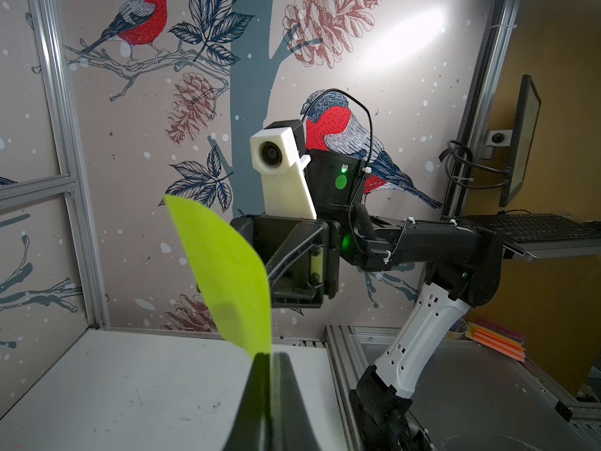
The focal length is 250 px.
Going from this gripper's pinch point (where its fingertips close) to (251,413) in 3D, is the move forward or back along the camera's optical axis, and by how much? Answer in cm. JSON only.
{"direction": "back", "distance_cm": 3.0}

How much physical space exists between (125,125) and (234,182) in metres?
0.302

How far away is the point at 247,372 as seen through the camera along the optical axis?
2.113 feet

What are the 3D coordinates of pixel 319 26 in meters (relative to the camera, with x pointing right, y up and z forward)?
(0.041, 0.429, 0.580)

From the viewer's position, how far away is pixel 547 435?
61.2cm

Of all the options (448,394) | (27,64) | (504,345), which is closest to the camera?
(27,64)

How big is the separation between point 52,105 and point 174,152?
28.8cm

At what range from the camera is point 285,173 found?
0.217 metres

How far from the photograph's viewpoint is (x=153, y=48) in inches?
21.77

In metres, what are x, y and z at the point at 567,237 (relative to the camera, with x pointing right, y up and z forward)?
(0.603, -0.024, 0.644)

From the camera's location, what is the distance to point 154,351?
0.658 meters

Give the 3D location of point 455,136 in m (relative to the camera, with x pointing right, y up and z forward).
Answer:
(0.395, 0.216, 0.693)

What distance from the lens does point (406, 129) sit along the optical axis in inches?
26.57

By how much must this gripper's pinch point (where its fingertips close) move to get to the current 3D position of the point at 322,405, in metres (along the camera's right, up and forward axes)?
(0.056, -0.336, 0.500)

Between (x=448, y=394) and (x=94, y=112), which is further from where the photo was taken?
(x=448, y=394)

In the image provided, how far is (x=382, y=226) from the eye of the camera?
350 millimetres

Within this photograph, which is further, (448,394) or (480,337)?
(480,337)

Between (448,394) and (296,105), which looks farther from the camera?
(448,394)

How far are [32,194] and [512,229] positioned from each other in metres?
1.090

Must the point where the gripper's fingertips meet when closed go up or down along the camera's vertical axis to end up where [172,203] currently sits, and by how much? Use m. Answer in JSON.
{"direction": "up", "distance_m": 0.059}

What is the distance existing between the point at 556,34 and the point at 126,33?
40.33 inches

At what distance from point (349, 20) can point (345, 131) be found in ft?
0.744

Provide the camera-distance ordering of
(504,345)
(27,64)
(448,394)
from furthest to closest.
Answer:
(504,345) → (448,394) → (27,64)

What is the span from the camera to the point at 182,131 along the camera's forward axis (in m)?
0.616

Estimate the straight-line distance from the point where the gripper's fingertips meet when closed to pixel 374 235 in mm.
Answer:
250

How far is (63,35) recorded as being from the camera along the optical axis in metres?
0.525
